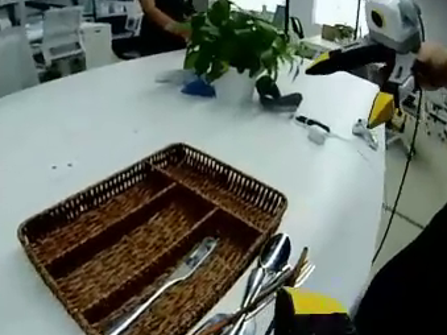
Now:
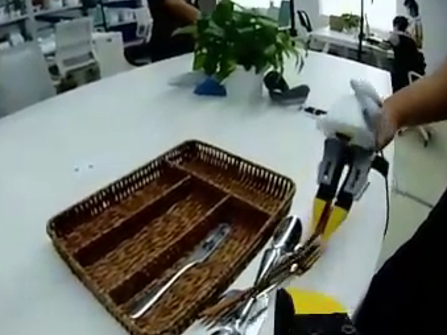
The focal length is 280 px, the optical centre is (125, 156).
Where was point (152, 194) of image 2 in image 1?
[133, 200]
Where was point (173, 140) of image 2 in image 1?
[159, 142]
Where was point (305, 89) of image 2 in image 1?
[298, 97]
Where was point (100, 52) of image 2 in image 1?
[88, 42]
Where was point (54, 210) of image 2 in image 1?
[27, 213]
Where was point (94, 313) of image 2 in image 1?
[67, 331]
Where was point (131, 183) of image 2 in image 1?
[111, 187]
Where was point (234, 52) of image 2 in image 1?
[227, 52]
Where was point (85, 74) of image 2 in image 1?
[70, 64]
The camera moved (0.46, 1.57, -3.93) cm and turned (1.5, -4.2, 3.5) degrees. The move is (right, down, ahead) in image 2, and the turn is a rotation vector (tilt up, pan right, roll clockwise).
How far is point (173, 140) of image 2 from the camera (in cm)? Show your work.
Match in image 1: (159, 142)
Lens distortion: small
Corrected for the turn = (159, 142) rotated by (-1.5, 4.2, -3.5) degrees = (179, 147)
Disparity in y = 147 - 140 = 7 px, too small to triangulate
Depth ≈ 69.3 cm
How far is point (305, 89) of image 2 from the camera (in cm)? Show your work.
Match in image 1: (298, 97)
Lens distortion: too large to triangulate
Depth ≈ 71.7 cm
